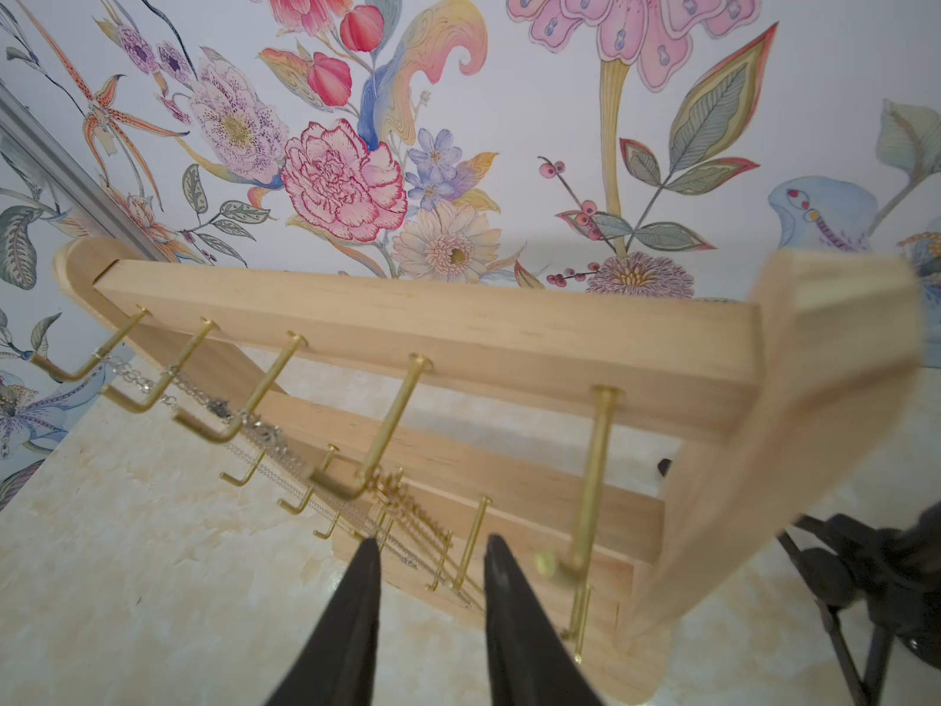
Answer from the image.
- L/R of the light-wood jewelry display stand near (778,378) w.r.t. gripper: right
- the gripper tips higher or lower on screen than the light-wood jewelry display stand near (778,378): lower
